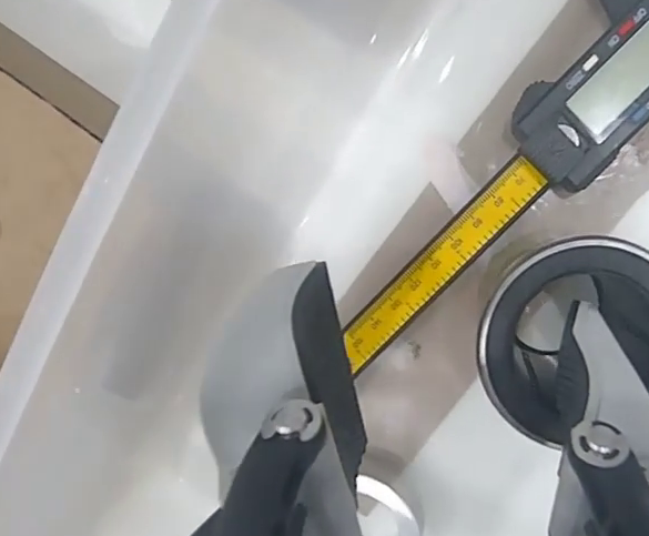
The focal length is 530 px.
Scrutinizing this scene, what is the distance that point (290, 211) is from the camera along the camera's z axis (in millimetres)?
200

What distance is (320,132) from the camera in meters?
0.191

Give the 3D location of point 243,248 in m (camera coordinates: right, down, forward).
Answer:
(-0.026, -0.006, 0.187)

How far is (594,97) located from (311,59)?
8.5 cm

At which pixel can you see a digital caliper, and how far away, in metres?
[621, 67], 0.151 metres

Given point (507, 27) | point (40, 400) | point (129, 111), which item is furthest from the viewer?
point (507, 27)

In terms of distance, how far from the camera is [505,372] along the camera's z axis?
0.160 meters

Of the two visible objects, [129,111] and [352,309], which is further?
[352,309]

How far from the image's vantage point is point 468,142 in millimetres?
182

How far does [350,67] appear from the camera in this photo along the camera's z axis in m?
0.183

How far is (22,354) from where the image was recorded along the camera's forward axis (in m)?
0.119

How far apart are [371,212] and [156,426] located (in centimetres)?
11.9

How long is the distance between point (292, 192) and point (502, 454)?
12.3 centimetres

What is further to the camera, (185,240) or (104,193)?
(185,240)

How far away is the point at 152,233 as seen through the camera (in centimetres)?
13.0

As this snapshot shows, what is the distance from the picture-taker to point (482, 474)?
19.0 cm

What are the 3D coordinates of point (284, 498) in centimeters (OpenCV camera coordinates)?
(-0.6, 3.6, 8.4)

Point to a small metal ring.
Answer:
[387,529]

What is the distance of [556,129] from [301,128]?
8.0cm

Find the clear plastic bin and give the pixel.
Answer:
[75, 277]
